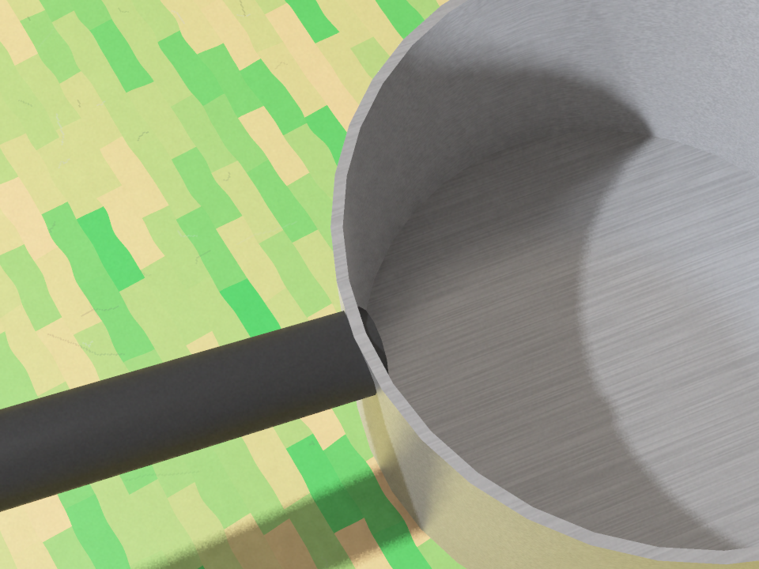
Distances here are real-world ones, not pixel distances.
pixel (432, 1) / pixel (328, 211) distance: 0.09 m
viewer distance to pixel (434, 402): 0.39 m
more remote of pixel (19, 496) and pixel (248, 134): Pixel (248, 134)
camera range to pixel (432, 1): 0.45 m
